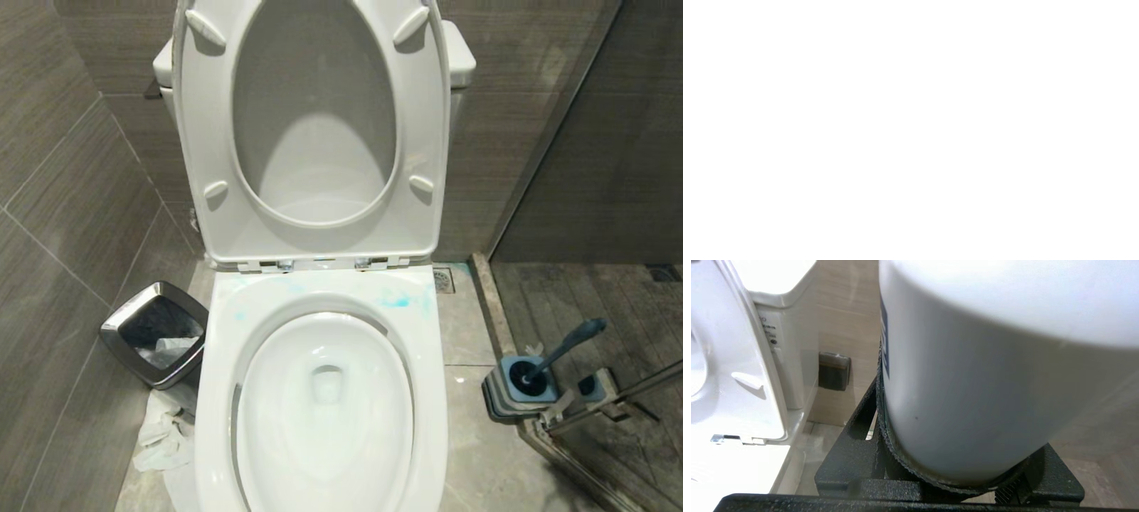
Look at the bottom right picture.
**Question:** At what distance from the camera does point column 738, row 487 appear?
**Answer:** 16.2 in

